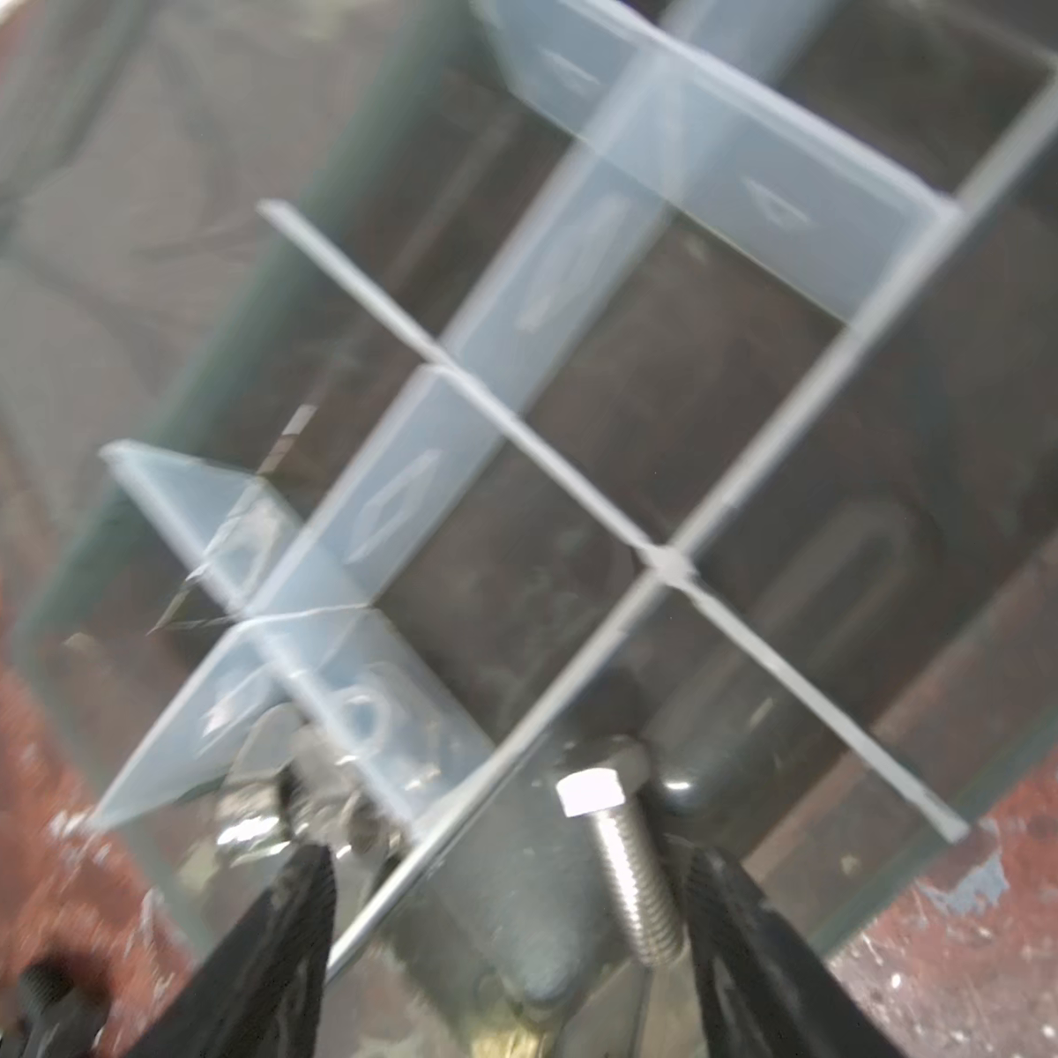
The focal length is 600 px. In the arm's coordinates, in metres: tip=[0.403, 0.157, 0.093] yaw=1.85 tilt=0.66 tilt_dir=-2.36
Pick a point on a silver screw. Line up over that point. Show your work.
Silver screw: at (628, 870)
Where the gripper would land: (574, 779)
Offset right in the image ~ 0.010 m
Offset up in the image ~ -0.022 m
Image right, in the arm's axes = (cos(yaw), sin(yaw)) = (cos(1.85), sin(1.85)) = (-0.276, 0.961)
Image up, in the arm's axes = (-sin(yaw), cos(yaw)) = (-0.961, -0.276)
Move = offset right * image right + offset up * image up = 0.010 * (-0.276, 0.961) + (-0.022) * (-0.961, -0.276) = (0.018, 0.016) m
Goal = tip + move = (0.403, 0.157) + (0.018, 0.016) = (0.421, 0.173) m
Length of the move = sqrt(0.018**2 + 0.016**2) = 0.024 m
Already lined up (within 0.02 m)? 0.024 >= 0.02, so no
